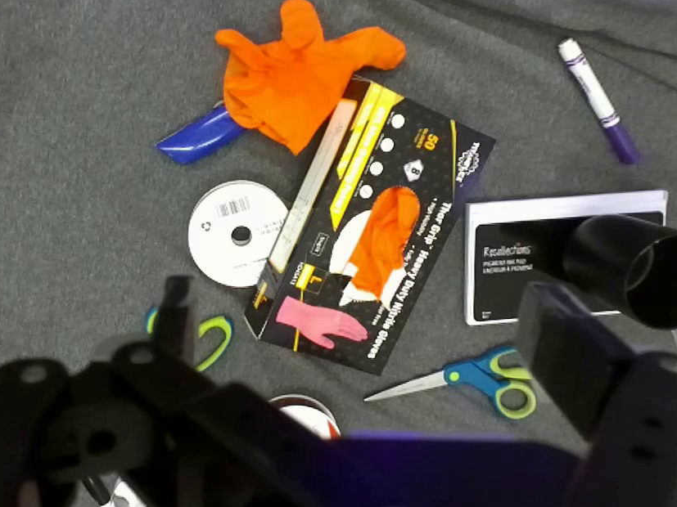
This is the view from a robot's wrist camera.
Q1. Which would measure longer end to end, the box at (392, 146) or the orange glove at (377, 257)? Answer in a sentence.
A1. Of the box at (392, 146) and the orange glove at (377, 257), the bigger one in real life is the box.

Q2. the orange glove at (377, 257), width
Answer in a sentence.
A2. From the image, the width of the orange glove at (377, 257) is estimated at 4.0 centimeters.

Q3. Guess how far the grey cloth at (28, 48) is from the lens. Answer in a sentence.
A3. The grey cloth at (28, 48) lies at roughly 54.0 centimeters from the camera.

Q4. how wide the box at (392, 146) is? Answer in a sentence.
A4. Edge to edge, the box at (392, 146) spans 14.0 centimeters.

